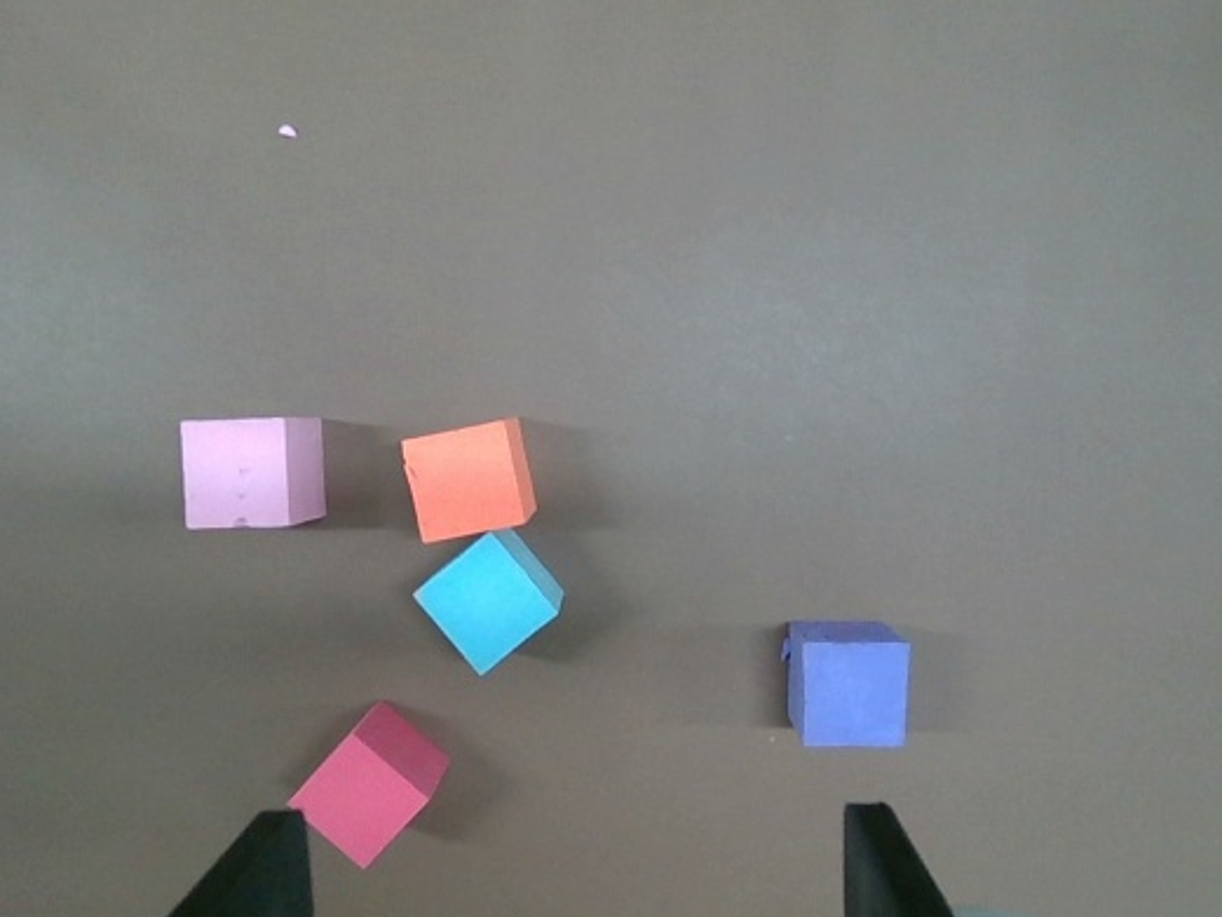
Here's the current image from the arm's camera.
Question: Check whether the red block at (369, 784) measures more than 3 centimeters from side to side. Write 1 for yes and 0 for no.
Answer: 1

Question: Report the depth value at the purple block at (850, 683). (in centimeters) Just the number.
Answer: 51.3

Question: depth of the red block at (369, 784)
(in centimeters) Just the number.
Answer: 52.5

